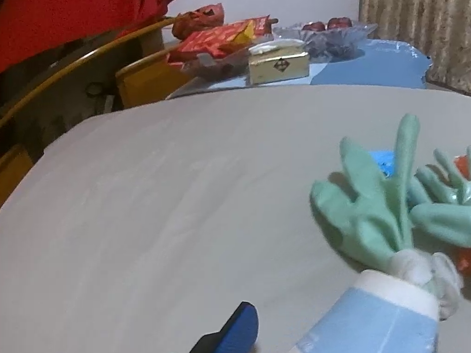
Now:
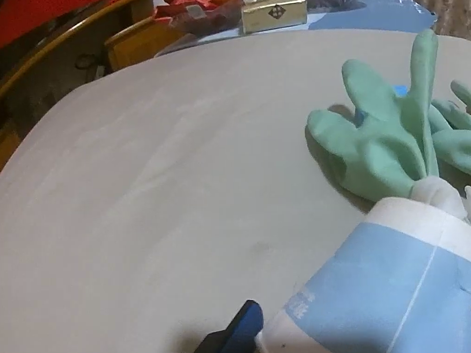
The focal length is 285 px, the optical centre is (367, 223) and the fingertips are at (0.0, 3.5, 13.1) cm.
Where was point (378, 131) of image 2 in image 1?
[367, 209]
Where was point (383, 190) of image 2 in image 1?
[370, 258]
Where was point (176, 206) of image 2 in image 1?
[200, 262]
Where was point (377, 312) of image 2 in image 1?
[362, 349]
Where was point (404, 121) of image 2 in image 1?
[387, 201]
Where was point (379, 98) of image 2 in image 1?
[369, 178]
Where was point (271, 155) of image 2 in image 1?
[281, 219]
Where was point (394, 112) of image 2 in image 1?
[380, 193]
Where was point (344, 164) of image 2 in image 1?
[341, 235]
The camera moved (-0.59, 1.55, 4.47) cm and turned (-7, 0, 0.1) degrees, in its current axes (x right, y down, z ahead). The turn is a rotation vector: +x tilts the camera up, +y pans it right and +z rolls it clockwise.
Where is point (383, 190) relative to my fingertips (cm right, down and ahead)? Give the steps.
In image 1: (370, 258)
Lens distortion: small
With the camera's turn undone = (370, 258) rotated by (7, 0, -0.1) degrees = (370, 223)
Disparity in y = 223 − 190 = 33 px
Pixels from centre = 223 − 223 = 0 px
Depth = (focal length × move down − pixels from centre × move ahead) ÷ disparity = (285 × 1.55 − 0 × 4.47) ÷ 33 = (441.75 − 0) ÷ 33 = 441.75 ÷ 33 = 13.4 cm
Right of the camera = (x − centre x) × depth ÷ focal length = (383 − 367) × 13.4 ÷ 285 = 0.8 cm
Down from the camera = (y − centre y) × depth ÷ focal length = (190 − 223) × 13.4 ÷ 285 = -1.6 cm
Offset = (right, down, depth) − fingertips = (0.8, -1.6, 13.4) − (0.0, 3.5, 13.1) = (0.8, -5.1, 0.3) cm
Is that point where the fingertips would close? no
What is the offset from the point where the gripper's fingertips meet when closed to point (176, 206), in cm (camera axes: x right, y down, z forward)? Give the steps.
In image 1: (200, 262)
Lens distortion: too large to triangulate
Depth ≈ 15.2 cm
Right of the camera ≈ -12.2 cm
Down from the camera ≈ -1.1 cm
Offset = (right, down, depth) − fingertips = (-12.2, -1.1, 15.2) − (0.0, 3.5, 13.1) = (-12.2, -4.6, 2.1) cm
Is that point where the fingertips would close? no
